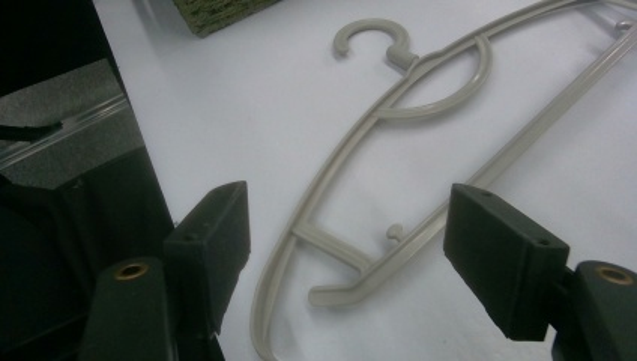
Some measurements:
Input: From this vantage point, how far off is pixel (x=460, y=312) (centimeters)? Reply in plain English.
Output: The camera sees pixel (x=460, y=312) at a depth of 17.3 cm.
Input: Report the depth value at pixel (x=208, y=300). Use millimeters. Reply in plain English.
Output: Along the camera's viewing axis, pixel (x=208, y=300) is 69 mm out.
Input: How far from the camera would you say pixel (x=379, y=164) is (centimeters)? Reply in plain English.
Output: The estimated depth of pixel (x=379, y=164) from the camera is 22.7 cm.
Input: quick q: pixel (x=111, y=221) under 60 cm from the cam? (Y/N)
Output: Y.
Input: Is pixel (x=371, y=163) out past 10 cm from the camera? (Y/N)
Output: Y.
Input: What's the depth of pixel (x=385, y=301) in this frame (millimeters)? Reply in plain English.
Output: Along the camera's viewing axis, pixel (x=385, y=301) is 181 mm out.
